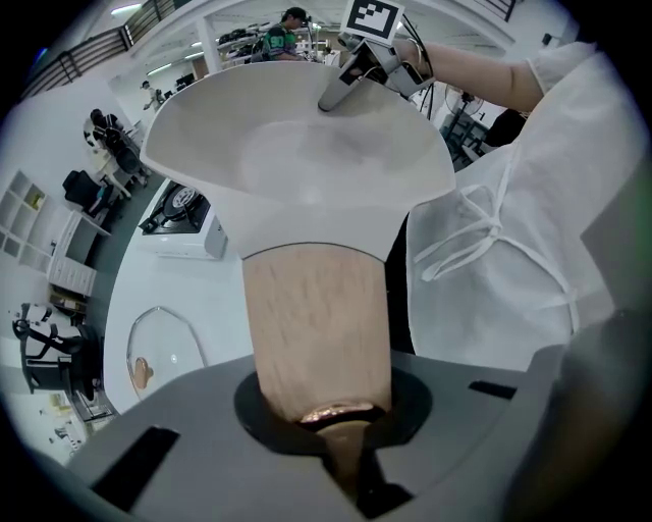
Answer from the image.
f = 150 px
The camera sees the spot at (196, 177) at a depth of 13 cm.
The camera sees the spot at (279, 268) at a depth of 13 cm.
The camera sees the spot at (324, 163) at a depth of 13 cm.
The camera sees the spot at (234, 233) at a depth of 13 cm.
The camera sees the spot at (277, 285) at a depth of 12 cm.
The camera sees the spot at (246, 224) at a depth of 13 cm.
